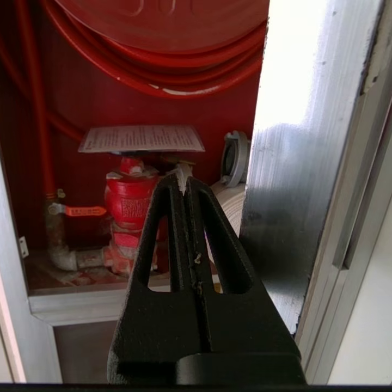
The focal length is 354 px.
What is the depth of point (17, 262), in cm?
60.8
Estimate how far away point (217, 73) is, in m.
0.575
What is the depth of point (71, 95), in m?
0.647
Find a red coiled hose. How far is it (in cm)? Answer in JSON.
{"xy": [172, 59], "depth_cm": 51.5}
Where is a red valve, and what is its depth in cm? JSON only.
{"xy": [129, 196], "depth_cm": 62.6}
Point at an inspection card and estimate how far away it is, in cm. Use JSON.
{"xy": [141, 139], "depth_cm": 59.5}
